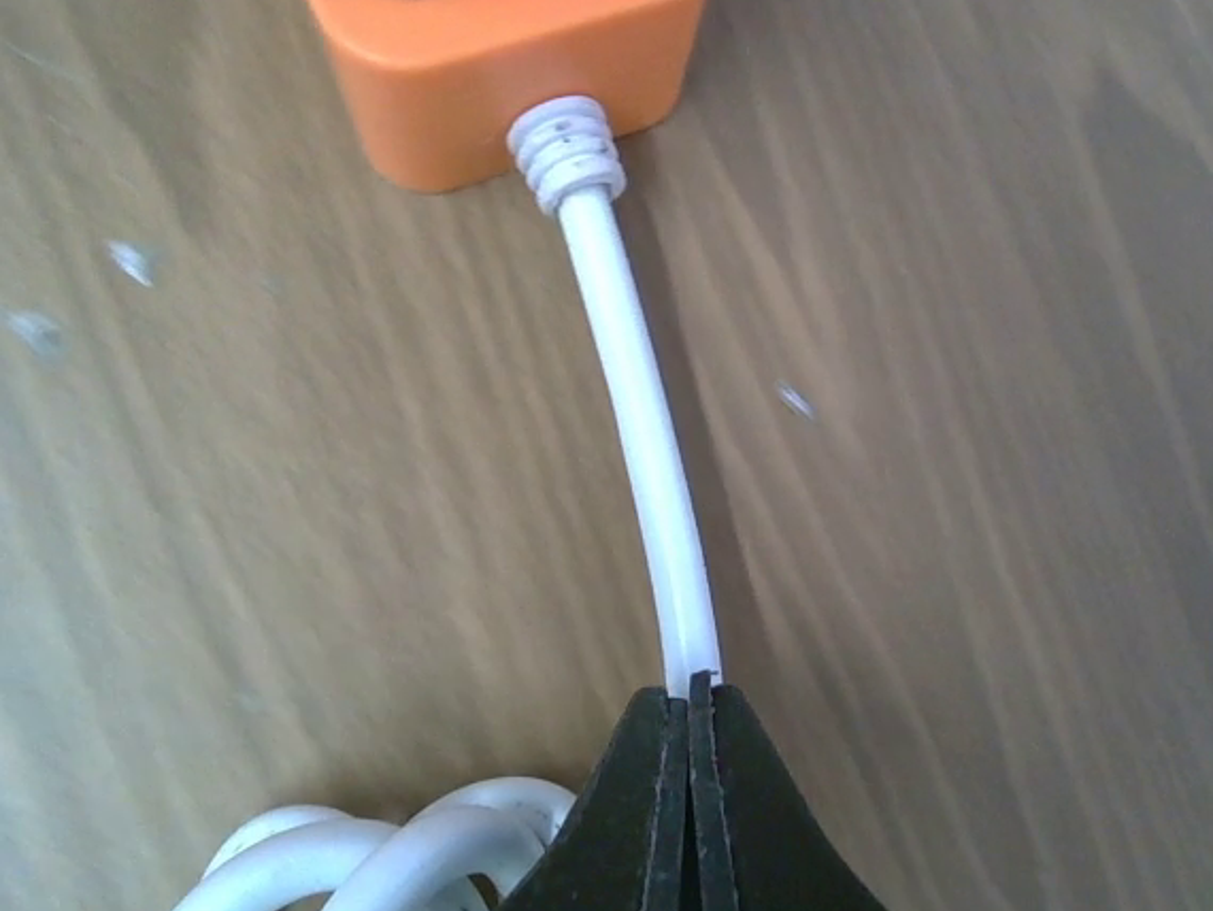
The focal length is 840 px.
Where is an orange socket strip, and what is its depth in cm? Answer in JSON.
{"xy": [441, 52], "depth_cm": 9.0}
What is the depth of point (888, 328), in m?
0.131
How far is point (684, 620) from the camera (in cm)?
10.1
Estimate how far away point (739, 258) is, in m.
0.127
